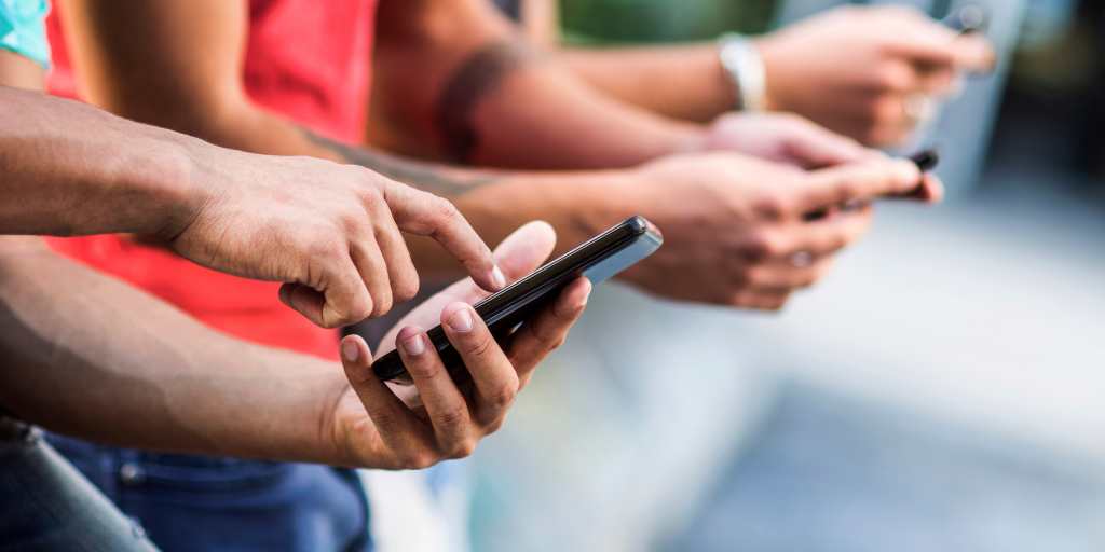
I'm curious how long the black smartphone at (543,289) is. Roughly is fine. About 135 mm
